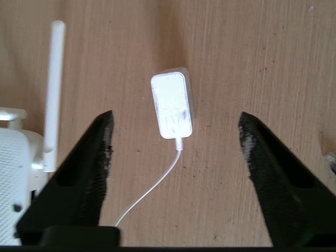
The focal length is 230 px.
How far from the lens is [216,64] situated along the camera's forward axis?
23.5 centimetres

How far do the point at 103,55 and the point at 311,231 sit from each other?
0.254 metres

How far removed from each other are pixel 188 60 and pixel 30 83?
20.3 centimetres

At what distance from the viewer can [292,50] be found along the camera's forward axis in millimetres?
219

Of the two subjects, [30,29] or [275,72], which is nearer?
[275,72]

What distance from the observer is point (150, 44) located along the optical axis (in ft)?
0.819

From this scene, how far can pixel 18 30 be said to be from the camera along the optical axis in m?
0.289

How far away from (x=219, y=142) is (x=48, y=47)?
23.5 cm

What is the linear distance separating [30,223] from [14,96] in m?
0.290

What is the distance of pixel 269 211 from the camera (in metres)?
0.089

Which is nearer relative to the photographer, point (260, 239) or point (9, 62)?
point (260, 239)

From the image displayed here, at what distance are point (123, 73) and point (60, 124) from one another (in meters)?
0.102

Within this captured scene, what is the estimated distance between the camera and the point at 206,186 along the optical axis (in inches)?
9.38

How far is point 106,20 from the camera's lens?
10.26 inches

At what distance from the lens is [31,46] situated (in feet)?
0.933

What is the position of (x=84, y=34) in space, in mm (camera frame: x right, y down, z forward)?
(-99, -109, 267)

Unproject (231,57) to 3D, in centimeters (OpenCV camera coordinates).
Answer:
(6.3, -6.8, 23.1)

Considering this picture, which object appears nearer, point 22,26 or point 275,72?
point 275,72

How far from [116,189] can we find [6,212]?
0.144 metres

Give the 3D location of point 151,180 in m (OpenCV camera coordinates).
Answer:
(-0.019, 0.060, 0.251)

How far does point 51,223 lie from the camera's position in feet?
0.203
